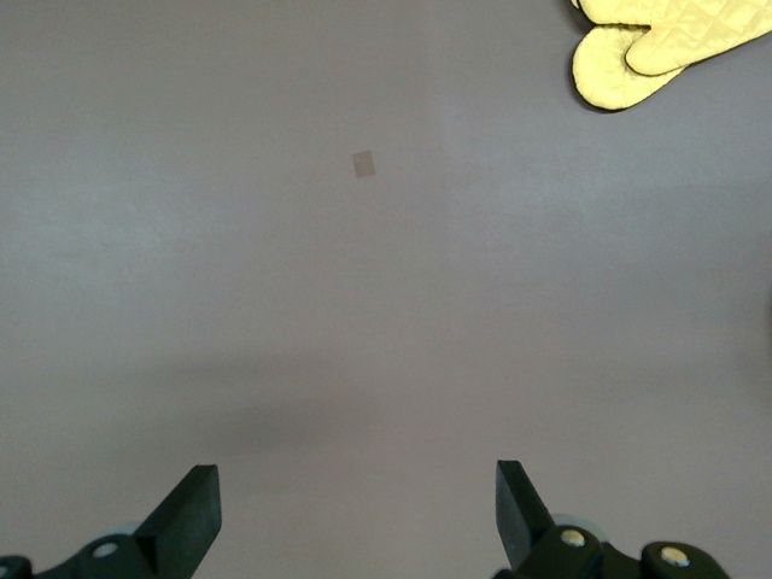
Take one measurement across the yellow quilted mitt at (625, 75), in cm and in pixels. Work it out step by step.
Real size ≈ 10.0 cm
Edge pixels: (589, 33), (645, 98)
Apparent size = √((645 - 589)² + (98 - 33)²) = 86 px
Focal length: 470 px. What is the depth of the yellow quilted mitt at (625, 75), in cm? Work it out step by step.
Distance from the camera = focal length · real size / apparent size = 470 · 10.0 / 86 = 54.7 cm
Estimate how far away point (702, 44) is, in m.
0.528
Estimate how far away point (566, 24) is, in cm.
55.5
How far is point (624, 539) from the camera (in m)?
0.600
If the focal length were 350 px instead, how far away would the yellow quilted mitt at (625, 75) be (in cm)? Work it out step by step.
Distance from the camera = focal length · real size / apparent size = 350 · 10.0 / 86 = 40.7 cm
